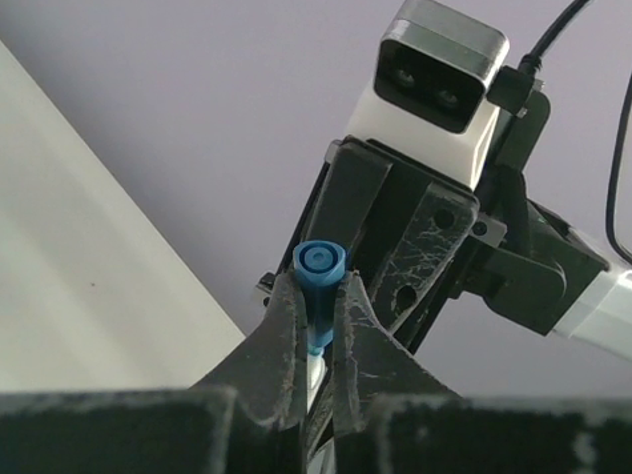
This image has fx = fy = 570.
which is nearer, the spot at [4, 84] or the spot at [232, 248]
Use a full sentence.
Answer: In the comparison between the spot at [4, 84] and the spot at [232, 248], the closer to the camera is the spot at [4, 84].
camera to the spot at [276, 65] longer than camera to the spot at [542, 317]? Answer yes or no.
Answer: Yes
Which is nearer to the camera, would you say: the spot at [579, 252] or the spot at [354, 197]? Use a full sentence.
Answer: Checking the spot at [579, 252] against the spot at [354, 197], the one with less depth is the spot at [354, 197].
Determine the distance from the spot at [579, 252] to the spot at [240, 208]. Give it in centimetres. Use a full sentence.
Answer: Measured point to point, the spot at [579, 252] and the spot at [240, 208] are 49.9 centimeters apart.
